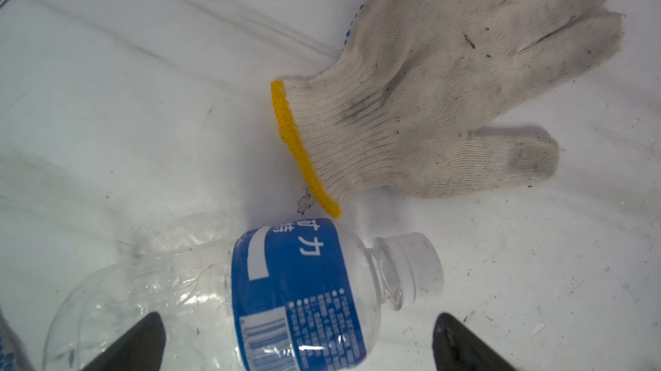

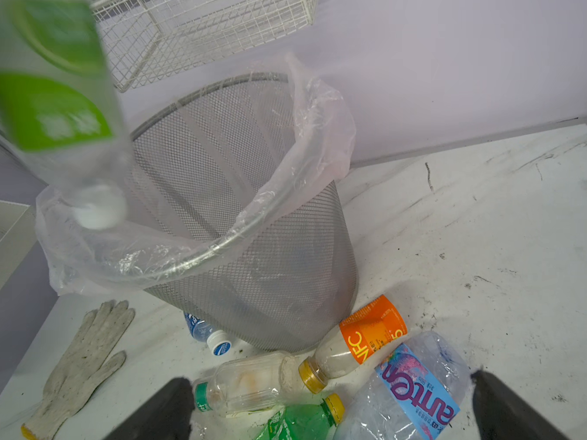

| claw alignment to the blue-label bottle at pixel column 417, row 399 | 3.9 inches to the right; 8.4 inches down |
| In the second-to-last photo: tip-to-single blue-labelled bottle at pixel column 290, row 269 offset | 0.1 inches to the left; 0.5 inches up; 0.6 inches forward |
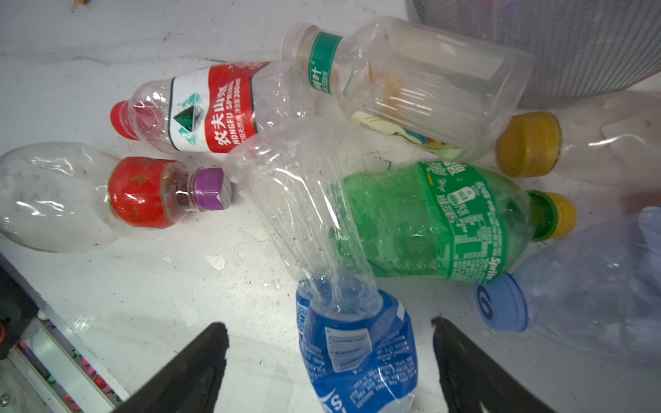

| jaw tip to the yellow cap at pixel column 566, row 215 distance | 6.5 inches |
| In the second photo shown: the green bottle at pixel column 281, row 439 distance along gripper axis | 5.2 inches |
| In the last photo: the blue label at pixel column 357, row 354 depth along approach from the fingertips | 0.5 inches |
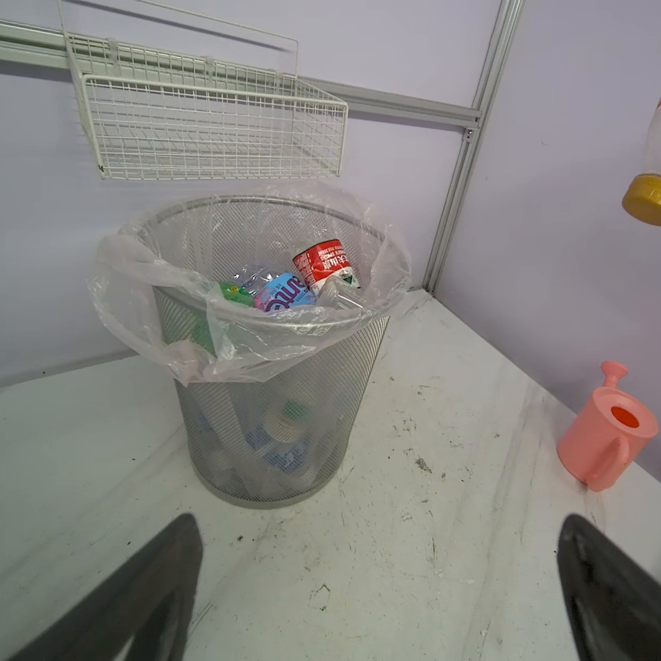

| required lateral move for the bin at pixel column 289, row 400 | Left |
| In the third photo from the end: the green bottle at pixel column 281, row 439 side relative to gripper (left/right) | Left |
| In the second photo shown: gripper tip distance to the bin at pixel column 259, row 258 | 6.5 inches |
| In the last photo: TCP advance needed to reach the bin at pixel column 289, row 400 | 8.4 inches |
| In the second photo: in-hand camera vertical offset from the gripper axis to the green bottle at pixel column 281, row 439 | 10.6 inches down |
